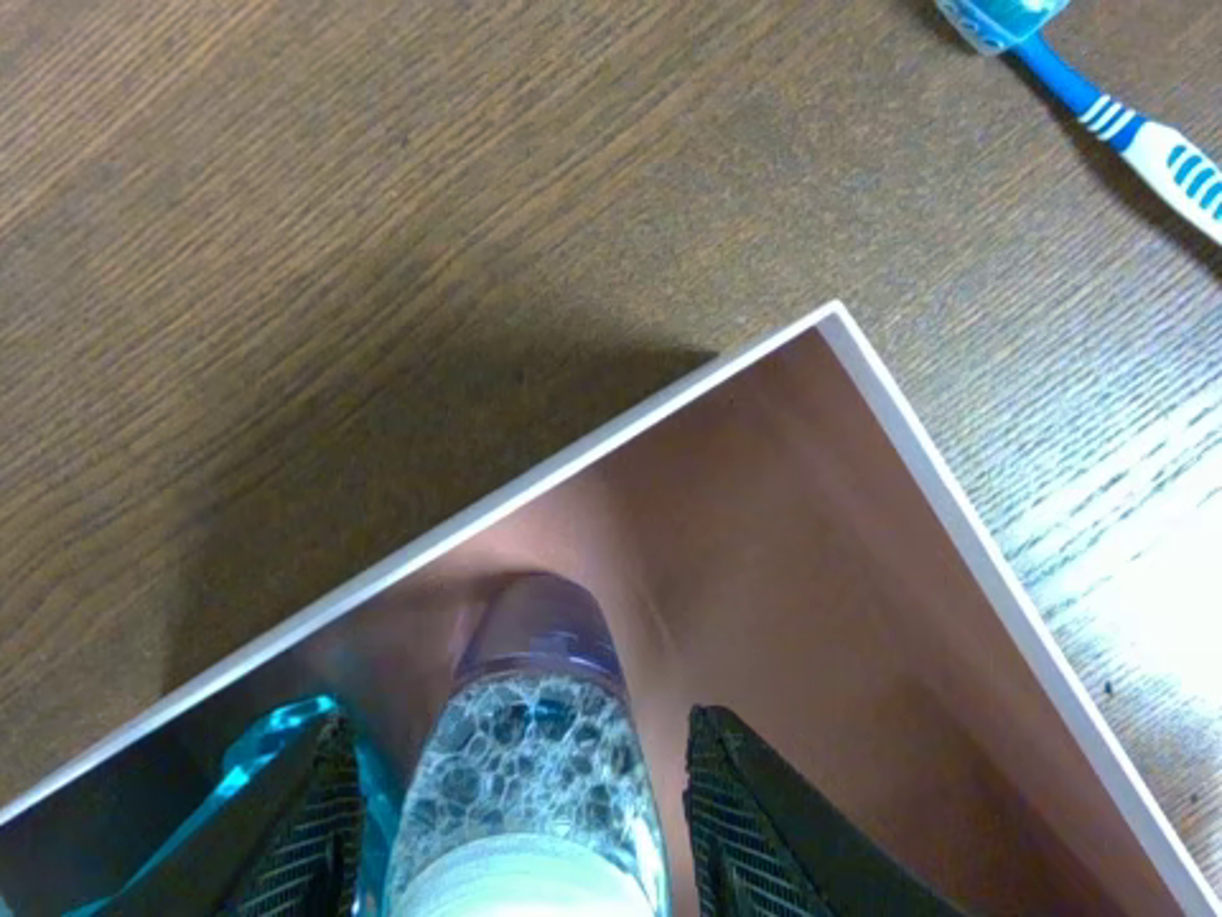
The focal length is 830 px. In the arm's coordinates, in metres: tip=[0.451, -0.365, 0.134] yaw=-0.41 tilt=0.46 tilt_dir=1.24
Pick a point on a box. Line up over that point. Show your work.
Box: at (759, 518)
Going straight down, the gripper lands at: (544, 606)
Error right in the picture ≈ 0.059 m
Error up in the picture ≈ 0.019 m
Picture right, in the arm's axes = (cos(yaw), sin(yaw)) = (cos(-0.41), sin(-0.41)) = (0.917, -0.399)
Picture up, in the arm's axes = (-sin(yaw), cos(yaw)) = (0.399, 0.917)
Move = error right · picture right + error up · picture up = 0.059 · (0.917, -0.399) + 0.019 · (0.399, 0.917) = (0.062, -0.006) m
New position = tip + move = (0.451, -0.365) + (0.062, -0.006) = (0.513, -0.371) m
Distance to move = √(0.062² + (-0.006)²) = 0.062 m
Already lined up (within 0.02 m)? 0.062 ≥ 0.02, so no
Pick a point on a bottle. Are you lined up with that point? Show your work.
Bottle: at (525, 836)
Going straight down, the gripper lands at: (544, 606)
Error right in the picture ≈ -0.001 m
Error up in the picture ≈ -0.018 m
Picture right, in the arm's axes = (cos(yaw), sin(yaw)) = (cos(-0.41), sin(-0.41)) = (0.917, -0.399)
Picture up, in the arm's axes = (-sin(yaw), cos(yaw)) = (0.399, 0.917)
Move = error right · picture right + error up · picture up = -0.001 · (0.917, -0.399) + (-0.018) · (0.399, 0.917) = (-0.008, -0.016) m
New position = tip + move = (0.451, -0.365) + (-0.008, -0.016) = (0.443, -0.381) m
Distance to move = √((-0.008)² + (-0.016)²) = 0.018 m
Lined up (within 0.02 m)? 0.018 < 0.02, so yes
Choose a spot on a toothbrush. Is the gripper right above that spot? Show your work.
Toothbrush: at (1172, 179)
Going straight down, the gripper lands at: (544, 606)
Error right in the picture ≈ 0.163 m
Error up in the picture ≈ 0.110 m
Picture right, in the arm's axes = (cos(yaw), sin(yaw)) = (cos(-0.41), sin(-0.41)) = (0.917, -0.399)
Picture up, in the arm's axes = (-sin(yaw), cos(yaw)) = (0.399, 0.917)
Move = error right · picture right + error up · picture up = 0.163 · (0.917, -0.399) + 0.110 · (0.399, 0.917) = (0.193, 0.036) m
New position = tip + move = (0.451, -0.365) + (0.193, 0.036) = (0.644, -0.329) m
Distance to move = √(0.193² + 0.036²) = 0.196 m
Lined up (within 0.02 m)? 0.196 ≥ 0.02, so no
